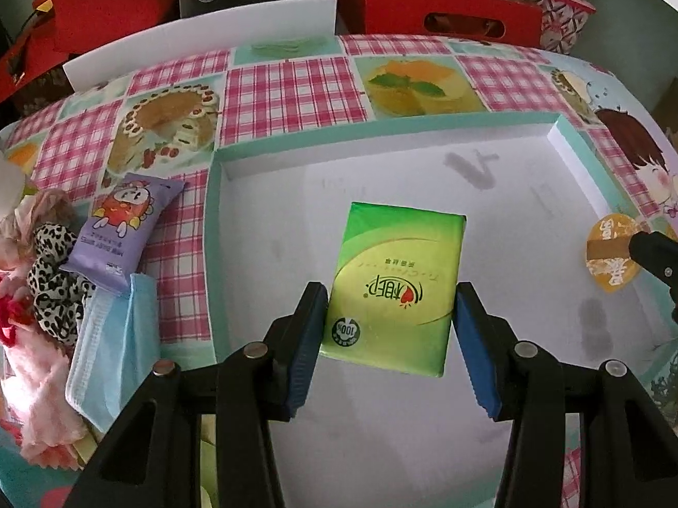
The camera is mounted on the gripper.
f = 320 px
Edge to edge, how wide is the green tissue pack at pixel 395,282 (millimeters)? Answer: 45mm
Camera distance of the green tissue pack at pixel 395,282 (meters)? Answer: 0.112m
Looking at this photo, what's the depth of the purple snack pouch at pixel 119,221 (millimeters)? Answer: 146mm
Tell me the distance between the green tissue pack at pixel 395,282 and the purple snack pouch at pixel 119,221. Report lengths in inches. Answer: 6.9in
